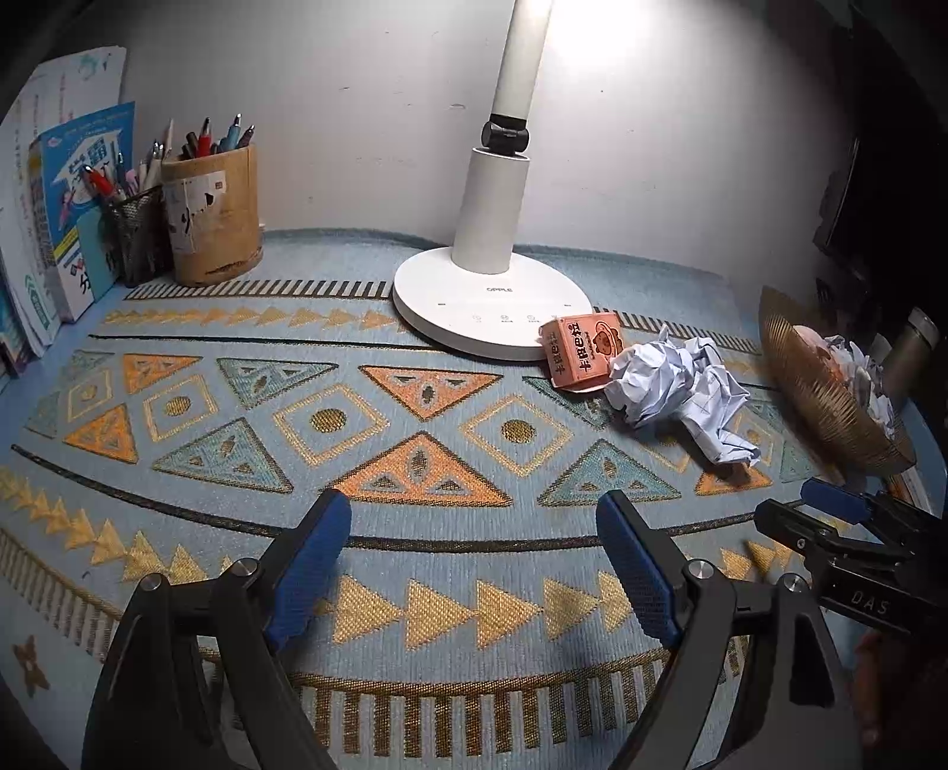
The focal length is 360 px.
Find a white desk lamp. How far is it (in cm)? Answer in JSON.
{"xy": [492, 297], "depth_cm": 26.1}
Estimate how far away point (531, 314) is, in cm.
25.2
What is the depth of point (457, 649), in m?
0.110
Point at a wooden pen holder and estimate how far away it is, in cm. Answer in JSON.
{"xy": [214, 214], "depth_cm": 21.9}
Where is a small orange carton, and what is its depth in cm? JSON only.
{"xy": [584, 353], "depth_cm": 21.2}
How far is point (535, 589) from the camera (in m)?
0.132
